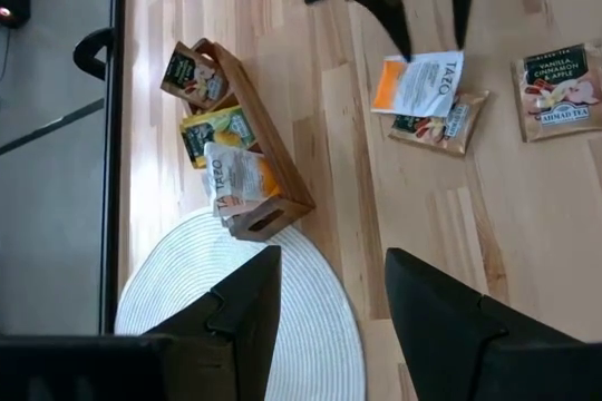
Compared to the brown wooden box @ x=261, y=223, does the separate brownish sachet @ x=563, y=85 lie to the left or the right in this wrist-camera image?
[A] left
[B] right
[B]

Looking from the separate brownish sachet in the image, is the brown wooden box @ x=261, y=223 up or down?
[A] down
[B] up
[A]

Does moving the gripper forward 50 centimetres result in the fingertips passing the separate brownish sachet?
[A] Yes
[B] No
[A]

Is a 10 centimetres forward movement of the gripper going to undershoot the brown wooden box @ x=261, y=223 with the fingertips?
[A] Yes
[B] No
[A]

